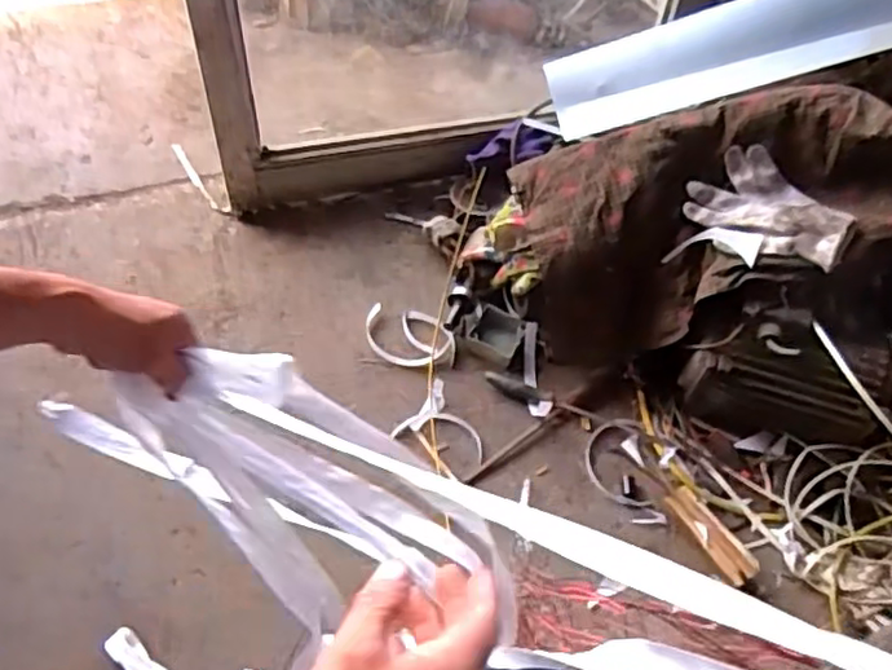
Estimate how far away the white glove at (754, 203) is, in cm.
97.4
